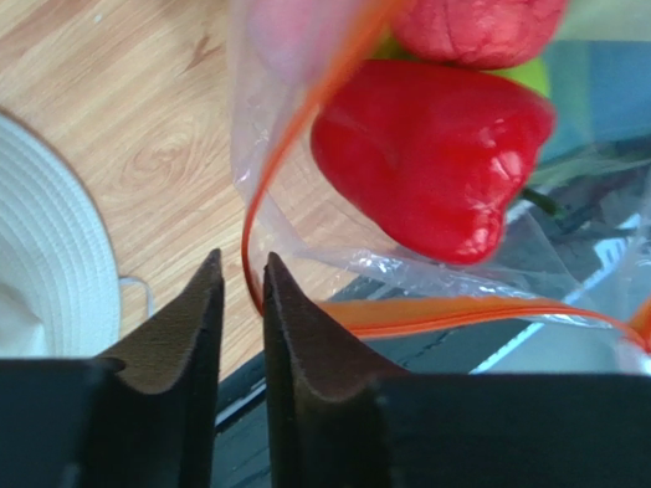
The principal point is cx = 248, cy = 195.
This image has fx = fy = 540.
> Give me the position of the red pepper, taking the gripper's closed fingertip point as the reference, in cm along the camera axes (x right, y down, z forward).
6.5, -4.0, 4.0
